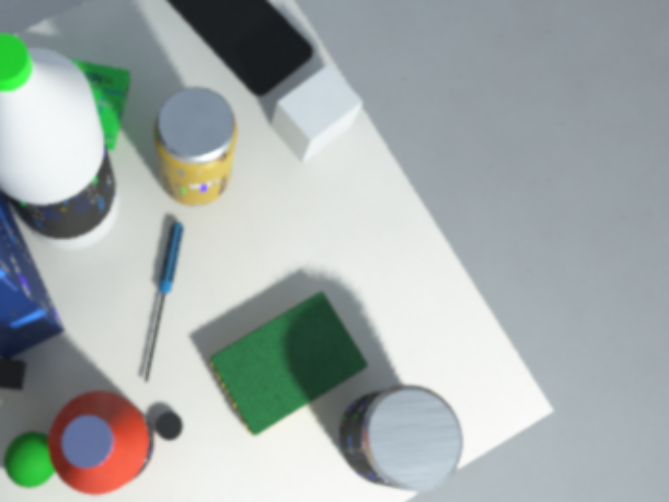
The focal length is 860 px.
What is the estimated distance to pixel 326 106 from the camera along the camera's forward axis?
2.464ft

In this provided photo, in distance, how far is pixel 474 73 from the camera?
5.252ft

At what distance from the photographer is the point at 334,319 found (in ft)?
2.46

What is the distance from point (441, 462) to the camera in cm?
65.6

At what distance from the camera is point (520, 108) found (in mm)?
1600

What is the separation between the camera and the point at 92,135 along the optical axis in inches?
21.97

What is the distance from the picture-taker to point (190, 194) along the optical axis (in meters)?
0.73

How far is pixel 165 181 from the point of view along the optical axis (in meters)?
0.73
